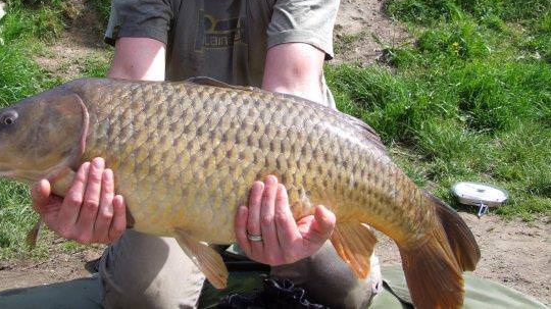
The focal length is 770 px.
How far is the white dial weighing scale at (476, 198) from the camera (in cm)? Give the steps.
Edge pixels: (453, 194), (507, 194)
Real size ≈ 23.5 cm
Size in the image = 507 − 453 = 54 px
Distance from the camera = focal length × real size ÷ size in the image = 770 × 23.5 ÷ 54 = 335.1 cm
